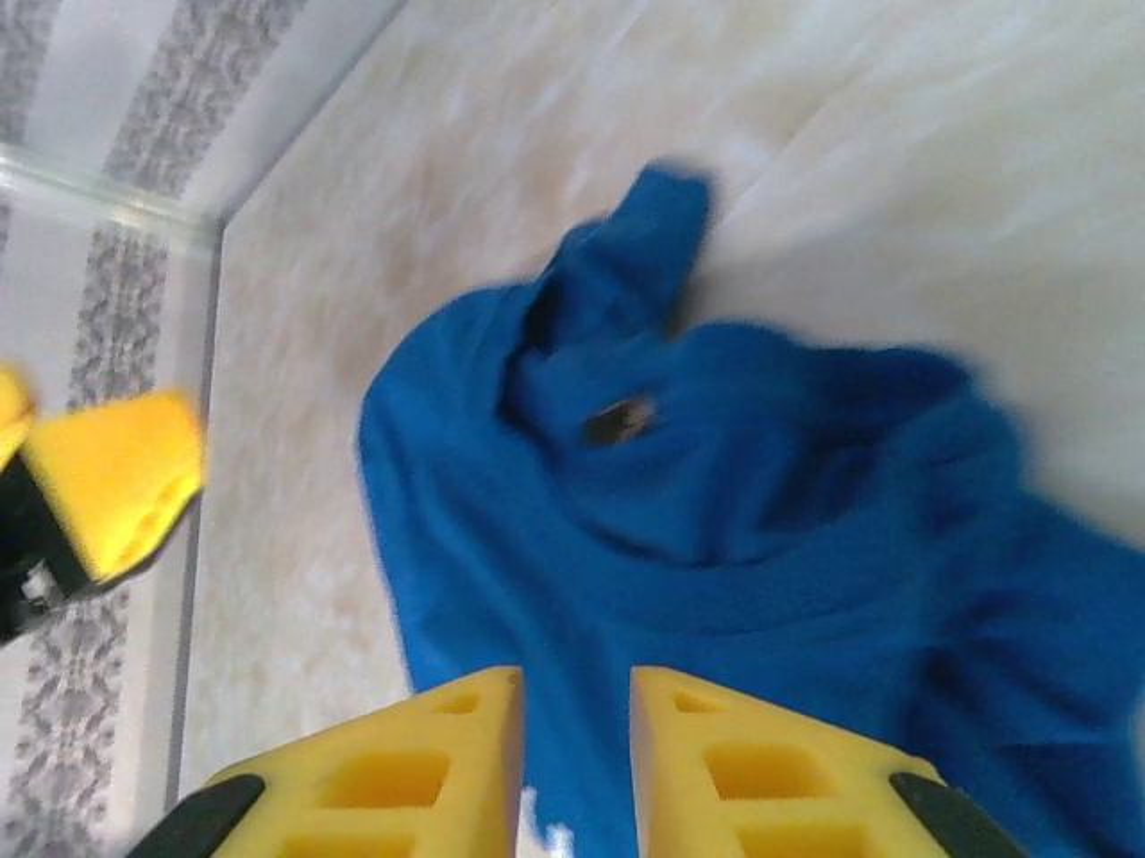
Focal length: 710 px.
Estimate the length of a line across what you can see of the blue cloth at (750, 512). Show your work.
True size ≈ 22.2 cm
Opposite edges: (371, 512), (1060, 512)
Apparent size = 1060 - 371 = 689 px
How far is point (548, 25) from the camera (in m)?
0.348
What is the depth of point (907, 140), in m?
0.205
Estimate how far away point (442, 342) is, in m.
0.250
